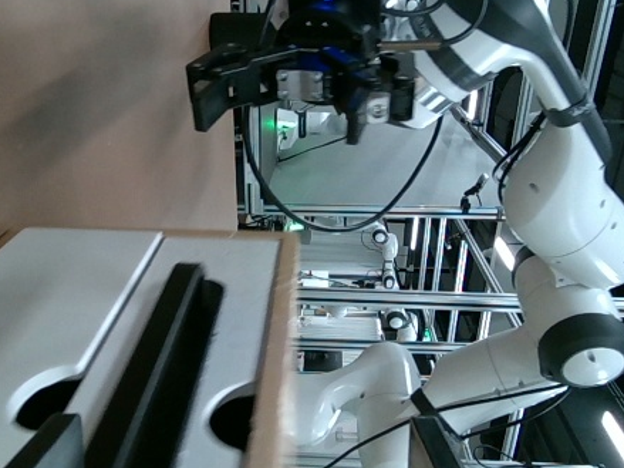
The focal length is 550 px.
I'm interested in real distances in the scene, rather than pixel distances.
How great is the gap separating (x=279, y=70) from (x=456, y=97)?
210mm

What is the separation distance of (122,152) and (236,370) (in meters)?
0.441

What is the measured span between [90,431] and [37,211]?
27.1cm

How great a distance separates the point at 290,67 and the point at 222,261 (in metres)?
0.168

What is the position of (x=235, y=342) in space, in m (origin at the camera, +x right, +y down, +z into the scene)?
(-0.040, 0.055, 0.284)

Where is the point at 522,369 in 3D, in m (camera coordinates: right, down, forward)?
(0.286, 0.183, 0.769)

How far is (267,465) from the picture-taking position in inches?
8.45

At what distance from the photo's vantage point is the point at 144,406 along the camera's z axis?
232 mm

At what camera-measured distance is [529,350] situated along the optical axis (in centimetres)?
76.5

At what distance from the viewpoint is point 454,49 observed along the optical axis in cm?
52.5

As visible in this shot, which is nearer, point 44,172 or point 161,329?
point 161,329

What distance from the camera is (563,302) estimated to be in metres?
0.701

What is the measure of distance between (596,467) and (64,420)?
7.000 ft

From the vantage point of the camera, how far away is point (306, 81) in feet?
1.425

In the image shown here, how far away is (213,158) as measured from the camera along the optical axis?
1.211 m

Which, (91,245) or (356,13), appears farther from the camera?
(356,13)

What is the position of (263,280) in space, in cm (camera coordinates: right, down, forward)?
(-3.0, 2.9, 33.9)

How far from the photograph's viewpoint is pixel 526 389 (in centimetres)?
77.4

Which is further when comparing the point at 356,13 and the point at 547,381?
the point at 547,381

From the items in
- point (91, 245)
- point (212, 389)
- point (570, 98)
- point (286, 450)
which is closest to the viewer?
point (286, 450)

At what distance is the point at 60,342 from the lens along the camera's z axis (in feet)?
0.902

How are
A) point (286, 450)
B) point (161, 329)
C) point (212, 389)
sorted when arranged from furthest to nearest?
point (161, 329) > point (212, 389) > point (286, 450)

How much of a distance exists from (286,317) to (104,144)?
367mm
